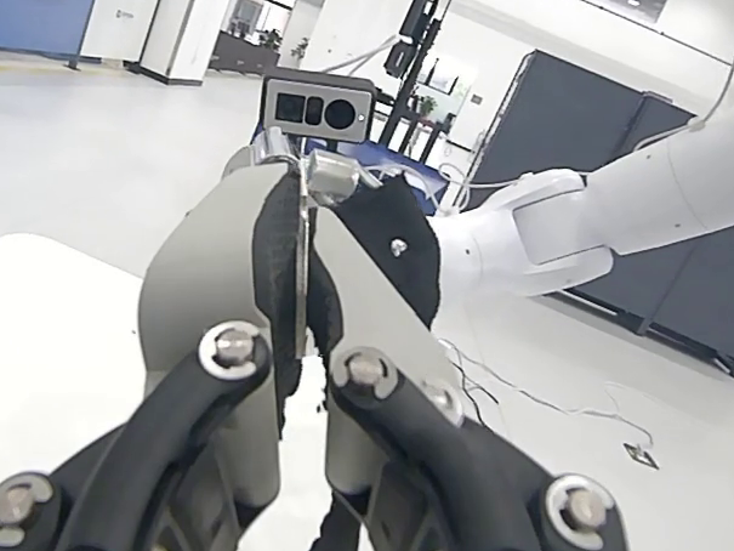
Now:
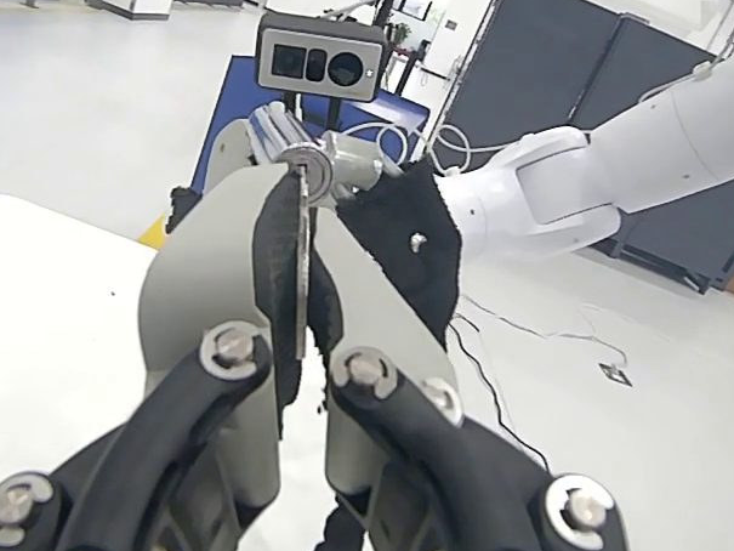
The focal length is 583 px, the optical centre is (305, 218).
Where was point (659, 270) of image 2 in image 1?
[688, 350]
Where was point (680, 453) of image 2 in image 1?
[709, 542]
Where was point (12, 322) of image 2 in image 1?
[37, 352]
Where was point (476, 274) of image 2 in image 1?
[493, 342]
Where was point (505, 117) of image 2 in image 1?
hidden
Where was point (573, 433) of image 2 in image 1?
hidden
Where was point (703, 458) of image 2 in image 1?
[733, 548]
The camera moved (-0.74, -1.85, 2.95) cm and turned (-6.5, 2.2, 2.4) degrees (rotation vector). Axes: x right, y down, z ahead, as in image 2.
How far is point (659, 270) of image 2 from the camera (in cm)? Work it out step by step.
In image 1: (688, 350)
Lens distortion: too large to triangulate
Depth ~ 425.3 cm
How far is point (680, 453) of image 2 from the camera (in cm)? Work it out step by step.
In image 1: (709, 542)
Lens distortion: too large to triangulate
Depth ~ 205.2 cm
